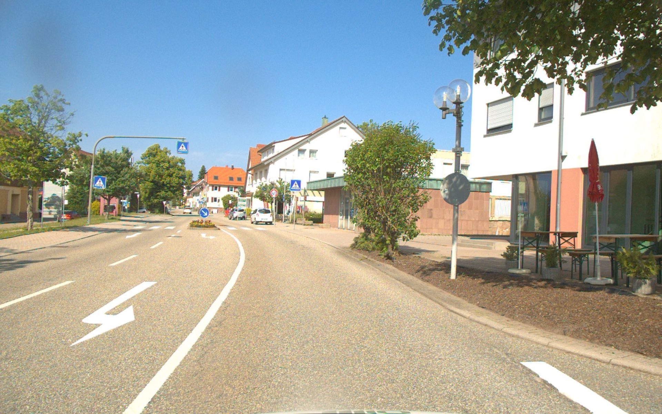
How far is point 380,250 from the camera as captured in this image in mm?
17597

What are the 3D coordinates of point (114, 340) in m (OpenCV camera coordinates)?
(-2.46, 1.44, 6.17)

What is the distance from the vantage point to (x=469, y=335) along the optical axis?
666cm

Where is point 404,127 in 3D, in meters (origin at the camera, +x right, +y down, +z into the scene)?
(1.89, -2.00, 15.35)

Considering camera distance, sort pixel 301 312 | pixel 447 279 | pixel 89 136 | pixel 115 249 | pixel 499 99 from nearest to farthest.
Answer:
1. pixel 301 312
2. pixel 447 279
3. pixel 115 249
4. pixel 499 99
5. pixel 89 136

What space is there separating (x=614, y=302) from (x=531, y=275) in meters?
2.83

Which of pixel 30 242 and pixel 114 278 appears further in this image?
pixel 30 242

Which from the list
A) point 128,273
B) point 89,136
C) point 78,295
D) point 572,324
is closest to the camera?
point 572,324

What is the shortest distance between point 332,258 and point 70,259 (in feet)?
23.4

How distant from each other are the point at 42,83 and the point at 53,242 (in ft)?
28.0

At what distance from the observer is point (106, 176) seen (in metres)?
46.8

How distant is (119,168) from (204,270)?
39208 millimetres

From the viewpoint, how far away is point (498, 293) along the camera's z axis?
9018 millimetres

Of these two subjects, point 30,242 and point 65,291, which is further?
point 30,242

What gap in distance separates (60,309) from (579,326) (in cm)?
688

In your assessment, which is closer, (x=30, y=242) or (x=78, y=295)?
(x=78, y=295)

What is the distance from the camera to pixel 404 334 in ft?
21.8

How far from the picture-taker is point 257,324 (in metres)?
7.03

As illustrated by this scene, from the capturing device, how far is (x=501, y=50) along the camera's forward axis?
22.0 feet

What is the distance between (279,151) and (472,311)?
62.5m

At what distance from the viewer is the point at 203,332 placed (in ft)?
21.8

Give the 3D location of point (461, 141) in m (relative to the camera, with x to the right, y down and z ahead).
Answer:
(2.43, -1.14, 10.81)

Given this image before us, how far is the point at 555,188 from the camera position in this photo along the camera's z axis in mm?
18606
